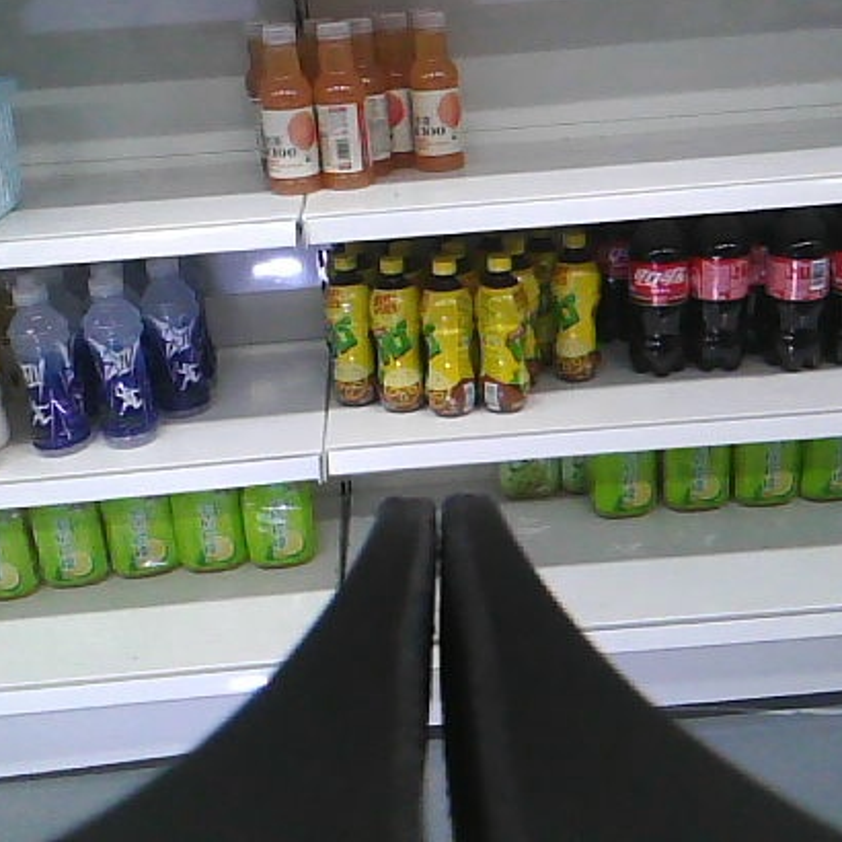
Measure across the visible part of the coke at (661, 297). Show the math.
True size ≈ 7.8 cm
Edges: (629, 297), (689, 297)
Size in pixels = 689 - 629 = 60 px
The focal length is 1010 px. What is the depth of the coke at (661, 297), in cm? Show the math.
Depth = focal length × true size / size in pixels = 1010 × 7.8 / 60 = 131.3 cm
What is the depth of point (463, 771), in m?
0.09
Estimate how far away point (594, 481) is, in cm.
150.8
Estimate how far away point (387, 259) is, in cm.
127.2
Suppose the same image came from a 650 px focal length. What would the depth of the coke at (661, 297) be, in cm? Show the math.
Depth = focal length × true size / size in pixels = 650 × 7.8 / 60 = 84.5 cm
